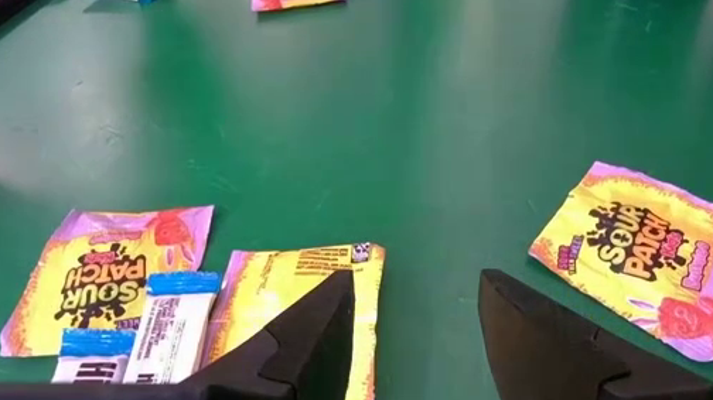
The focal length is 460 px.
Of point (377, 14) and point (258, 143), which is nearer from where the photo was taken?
point (258, 143)

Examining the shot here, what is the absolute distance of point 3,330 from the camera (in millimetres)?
205

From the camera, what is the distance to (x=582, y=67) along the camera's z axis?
288 millimetres

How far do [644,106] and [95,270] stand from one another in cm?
30.2

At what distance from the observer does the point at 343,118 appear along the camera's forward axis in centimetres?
28.1

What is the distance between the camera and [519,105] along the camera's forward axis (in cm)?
27.0

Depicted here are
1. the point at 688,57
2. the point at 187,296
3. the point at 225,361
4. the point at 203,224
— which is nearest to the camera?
the point at 225,361

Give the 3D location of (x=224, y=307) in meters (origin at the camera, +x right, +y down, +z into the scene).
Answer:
(-0.056, 0.046, 0.195)

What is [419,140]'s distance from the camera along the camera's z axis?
0.852 feet

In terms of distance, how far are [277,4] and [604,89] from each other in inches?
10.13

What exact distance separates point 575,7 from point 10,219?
0.39 metres

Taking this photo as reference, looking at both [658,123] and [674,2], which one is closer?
[658,123]

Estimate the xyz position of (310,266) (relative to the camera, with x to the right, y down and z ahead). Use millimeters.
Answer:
(-20, 29, 200)

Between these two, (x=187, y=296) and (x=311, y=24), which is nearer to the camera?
(x=187, y=296)

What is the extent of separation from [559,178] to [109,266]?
0.725ft

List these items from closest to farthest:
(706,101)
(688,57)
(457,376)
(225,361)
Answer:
(225,361), (457,376), (706,101), (688,57)

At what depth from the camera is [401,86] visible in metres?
0.29

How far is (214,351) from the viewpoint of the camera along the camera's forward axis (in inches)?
7.13

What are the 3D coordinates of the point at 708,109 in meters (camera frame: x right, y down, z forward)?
(0.200, -0.052, 0.249)

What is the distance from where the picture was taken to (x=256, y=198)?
0.800ft

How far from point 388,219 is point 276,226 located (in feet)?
0.18

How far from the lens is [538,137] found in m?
0.25

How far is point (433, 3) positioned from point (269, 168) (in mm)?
206
